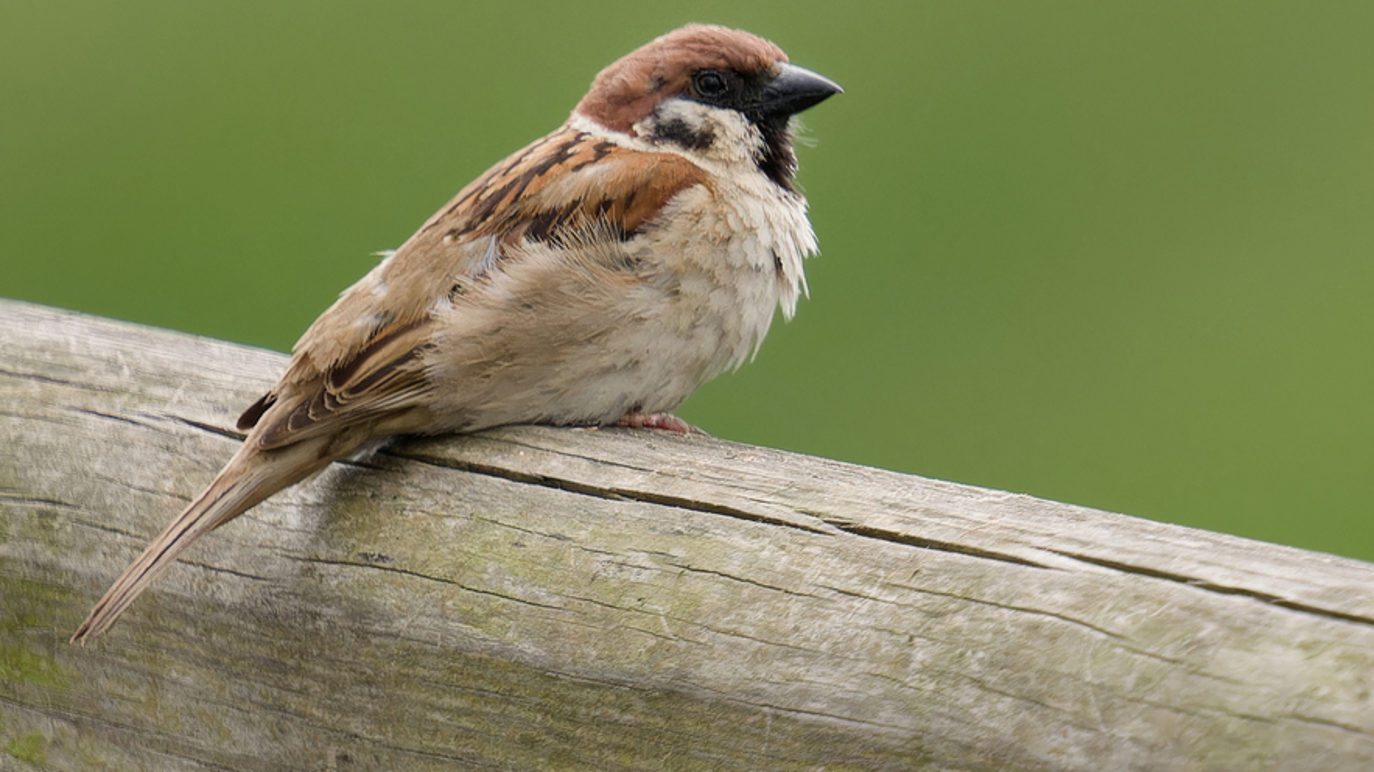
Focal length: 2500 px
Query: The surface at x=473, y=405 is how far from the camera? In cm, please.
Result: Approximately 32.2 centimeters
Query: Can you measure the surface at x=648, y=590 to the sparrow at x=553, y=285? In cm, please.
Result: Approximately 8.3 centimeters
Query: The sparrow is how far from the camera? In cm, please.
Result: Approximately 34.4 centimeters
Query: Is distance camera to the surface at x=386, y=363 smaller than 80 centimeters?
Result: Yes
